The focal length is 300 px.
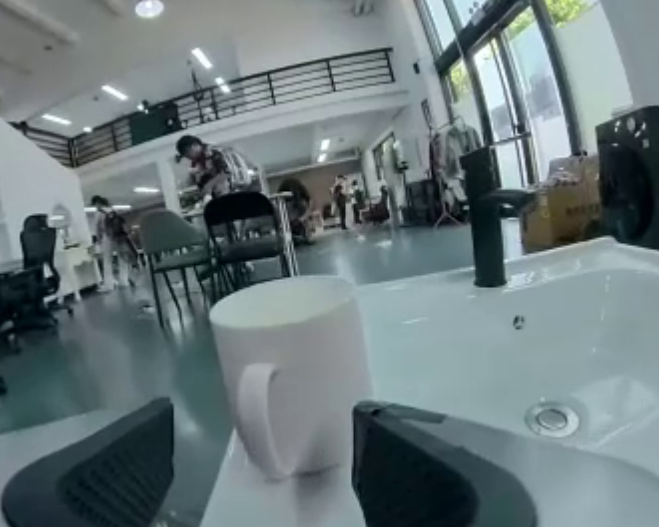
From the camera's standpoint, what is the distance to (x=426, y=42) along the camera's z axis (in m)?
4.53

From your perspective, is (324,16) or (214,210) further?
(324,16)

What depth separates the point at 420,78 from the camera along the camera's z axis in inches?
187.90

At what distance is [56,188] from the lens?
3259 millimetres

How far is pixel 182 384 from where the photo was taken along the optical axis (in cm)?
113.2

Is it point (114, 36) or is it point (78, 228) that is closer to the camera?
point (78, 228)

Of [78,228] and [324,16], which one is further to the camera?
[324,16]

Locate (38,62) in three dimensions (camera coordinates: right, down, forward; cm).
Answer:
(-638.0, -474.0, 407.5)

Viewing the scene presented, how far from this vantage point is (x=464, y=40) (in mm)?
3631

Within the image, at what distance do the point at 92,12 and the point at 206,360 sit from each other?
24.083ft

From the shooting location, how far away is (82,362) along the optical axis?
4.454 ft

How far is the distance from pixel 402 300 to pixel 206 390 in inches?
39.59

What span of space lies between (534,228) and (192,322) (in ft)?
9.11

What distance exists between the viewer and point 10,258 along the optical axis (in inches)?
88.45

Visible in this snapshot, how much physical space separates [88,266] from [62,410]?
13.031 feet

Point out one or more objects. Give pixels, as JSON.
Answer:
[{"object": "mug", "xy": [294, 370]}]

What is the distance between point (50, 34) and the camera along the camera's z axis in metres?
3.63

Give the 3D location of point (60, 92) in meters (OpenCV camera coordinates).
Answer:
(-5.837, -3.950, 4.508)
